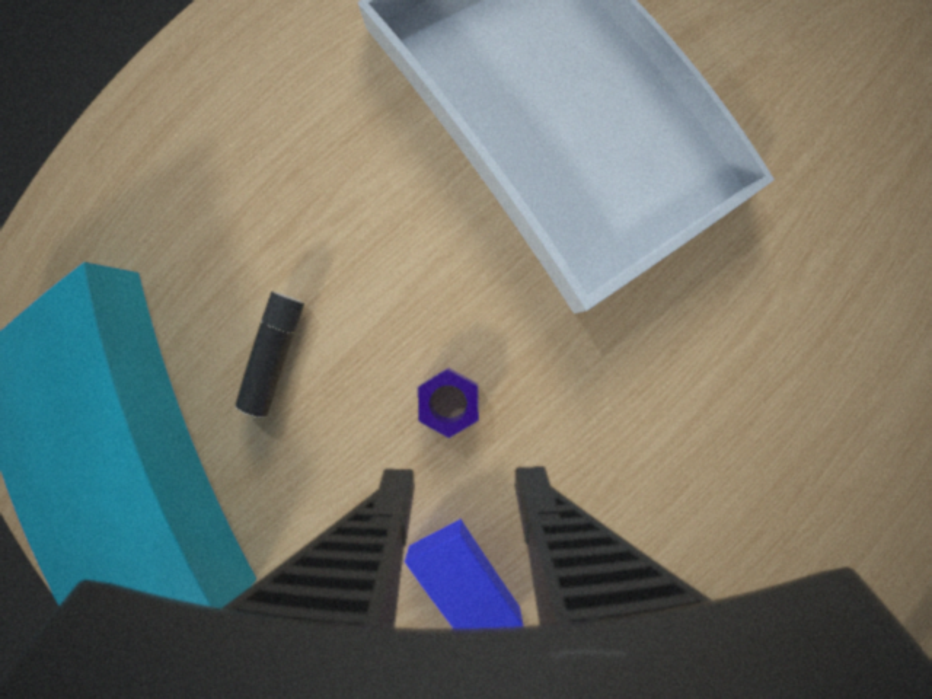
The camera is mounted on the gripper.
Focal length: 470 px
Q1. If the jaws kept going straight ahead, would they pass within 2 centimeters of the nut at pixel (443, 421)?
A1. No

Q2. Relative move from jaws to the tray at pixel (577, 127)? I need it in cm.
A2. Right by 6.9 centimeters, up by 12.5 centimeters and forward by 17.1 centimeters

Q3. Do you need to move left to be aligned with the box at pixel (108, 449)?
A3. Yes

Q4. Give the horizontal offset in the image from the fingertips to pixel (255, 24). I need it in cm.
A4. Left by 14.8 centimeters

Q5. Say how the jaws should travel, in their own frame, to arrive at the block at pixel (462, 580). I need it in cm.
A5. Left by 0.1 centimeters, down by 12.1 centimeters and forward by 8.1 centimeters

